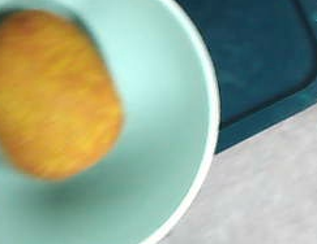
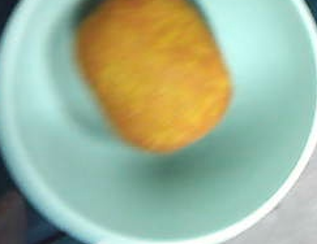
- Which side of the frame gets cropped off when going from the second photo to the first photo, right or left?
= left
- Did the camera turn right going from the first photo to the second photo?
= no
